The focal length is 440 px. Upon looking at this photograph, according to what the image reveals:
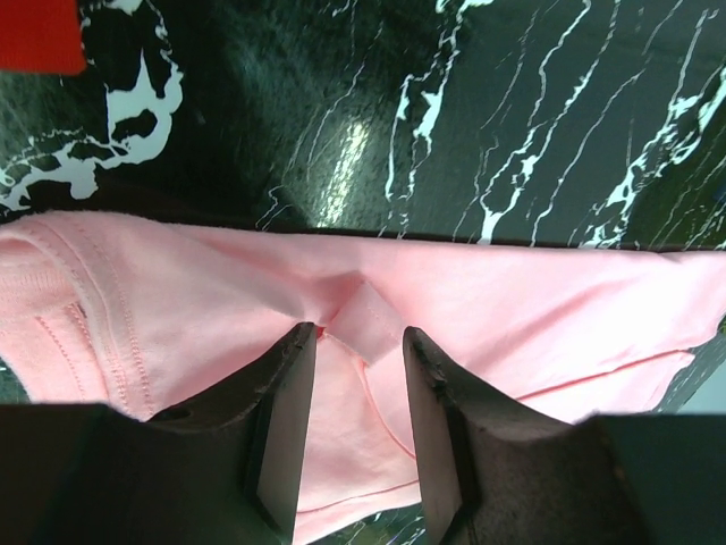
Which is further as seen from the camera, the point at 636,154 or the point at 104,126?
the point at 636,154

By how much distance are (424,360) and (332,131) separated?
7.7cm

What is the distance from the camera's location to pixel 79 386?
0.140m

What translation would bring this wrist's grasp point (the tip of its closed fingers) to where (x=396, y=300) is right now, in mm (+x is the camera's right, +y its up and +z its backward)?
(16, 9, -43)

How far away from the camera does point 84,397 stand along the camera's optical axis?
0.469 ft

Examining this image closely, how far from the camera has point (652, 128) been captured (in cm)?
22.8

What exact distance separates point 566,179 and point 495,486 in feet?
0.643

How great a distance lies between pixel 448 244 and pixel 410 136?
5.5cm

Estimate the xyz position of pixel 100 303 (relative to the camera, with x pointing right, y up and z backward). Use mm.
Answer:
(-68, -7, -112)

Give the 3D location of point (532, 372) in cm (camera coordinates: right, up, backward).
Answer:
(12.1, -7.0, -31.8)

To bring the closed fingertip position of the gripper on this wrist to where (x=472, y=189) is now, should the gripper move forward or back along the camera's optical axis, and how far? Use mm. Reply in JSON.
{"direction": "forward", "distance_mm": 37}

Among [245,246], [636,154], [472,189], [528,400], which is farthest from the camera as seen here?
[528,400]

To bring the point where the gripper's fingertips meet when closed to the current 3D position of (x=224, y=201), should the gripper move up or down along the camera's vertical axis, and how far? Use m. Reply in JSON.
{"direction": "up", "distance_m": 0.042}

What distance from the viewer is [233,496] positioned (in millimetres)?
62

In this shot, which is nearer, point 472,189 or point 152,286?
point 152,286

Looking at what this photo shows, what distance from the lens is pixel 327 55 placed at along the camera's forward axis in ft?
0.411

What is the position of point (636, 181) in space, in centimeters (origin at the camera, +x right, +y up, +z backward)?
(15.5, 5.4, -24.9)

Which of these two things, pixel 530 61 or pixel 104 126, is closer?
pixel 104 126

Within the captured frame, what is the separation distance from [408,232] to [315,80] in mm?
74

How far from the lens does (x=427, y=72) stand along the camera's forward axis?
0.473 feet

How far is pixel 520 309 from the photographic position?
25.5 cm

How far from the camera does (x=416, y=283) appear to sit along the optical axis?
195 millimetres

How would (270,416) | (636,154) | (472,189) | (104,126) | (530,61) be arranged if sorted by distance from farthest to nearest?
1. (636,154)
2. (472,189)
3. (530,61)
4. (104,126)
5. (270,416)

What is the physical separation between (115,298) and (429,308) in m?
0.134

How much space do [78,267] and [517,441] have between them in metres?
0.102

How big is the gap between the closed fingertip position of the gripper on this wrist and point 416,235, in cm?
5.6

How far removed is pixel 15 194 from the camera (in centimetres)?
10.7
